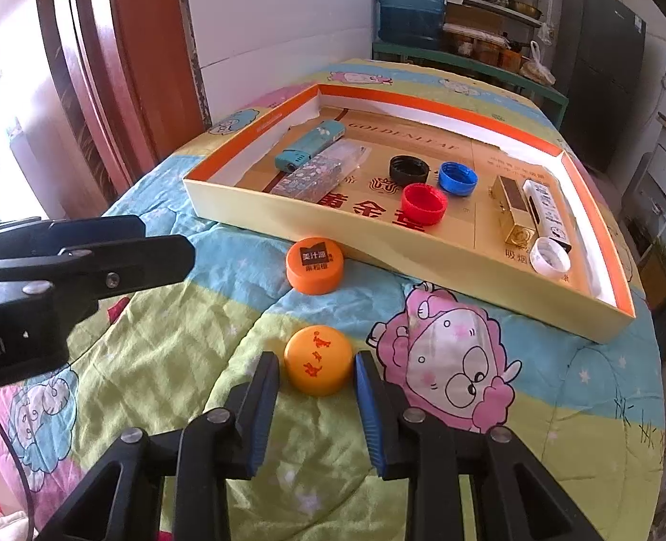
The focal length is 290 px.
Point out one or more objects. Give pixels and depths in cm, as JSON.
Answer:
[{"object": "yellow-orange cap", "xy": [319, 367], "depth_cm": 11.4}, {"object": "quilt", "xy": [207, 332], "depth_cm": 13.6}]

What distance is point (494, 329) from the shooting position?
0.432ft

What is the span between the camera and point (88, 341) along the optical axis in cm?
12.6

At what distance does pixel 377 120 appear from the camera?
0.295 metres

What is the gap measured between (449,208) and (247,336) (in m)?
0.159

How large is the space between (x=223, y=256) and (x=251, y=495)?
0.426ft

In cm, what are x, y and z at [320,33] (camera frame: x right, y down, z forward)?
(-1.8, -52.4, 48.8)

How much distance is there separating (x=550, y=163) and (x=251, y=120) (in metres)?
0.349

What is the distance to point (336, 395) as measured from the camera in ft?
0.385

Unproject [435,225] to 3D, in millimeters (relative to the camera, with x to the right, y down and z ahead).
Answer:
(68, -30, 184)

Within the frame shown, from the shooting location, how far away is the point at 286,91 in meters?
0.379

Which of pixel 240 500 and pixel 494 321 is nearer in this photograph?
pixel 240 500

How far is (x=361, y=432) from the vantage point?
0.353 ft

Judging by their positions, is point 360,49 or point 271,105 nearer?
point 271,105

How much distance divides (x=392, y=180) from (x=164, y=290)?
0.174 m

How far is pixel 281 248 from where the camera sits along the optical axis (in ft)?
0.553

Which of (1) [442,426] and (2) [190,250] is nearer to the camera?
(1) [442,426]

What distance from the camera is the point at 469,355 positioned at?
0.127 m
